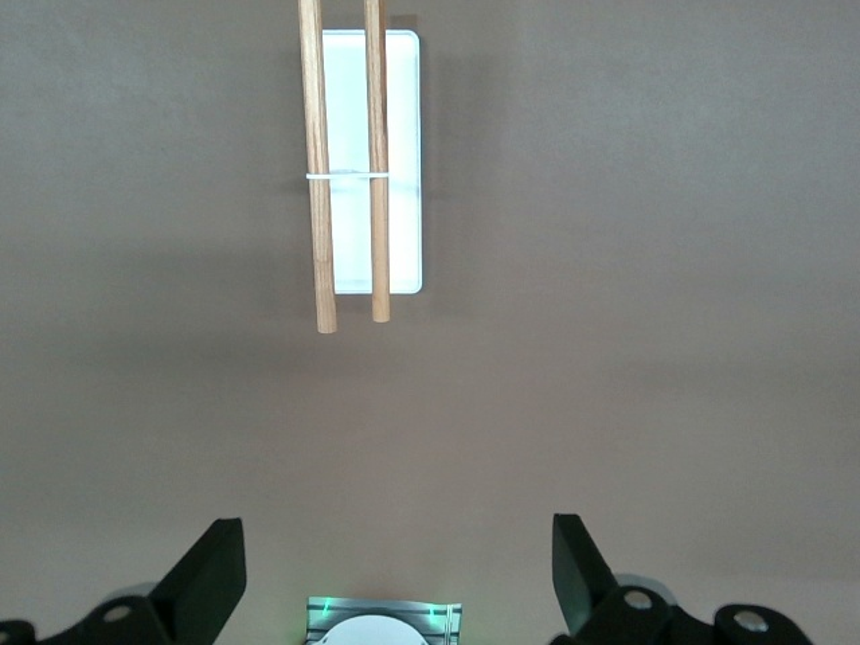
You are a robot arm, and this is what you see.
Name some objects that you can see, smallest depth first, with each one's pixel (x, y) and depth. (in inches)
wooden stick: [311, 31], 13.5 in
wooden stick: [380, 217], 16.0 in
white rectangular tray: [344, 53], 18.3 in

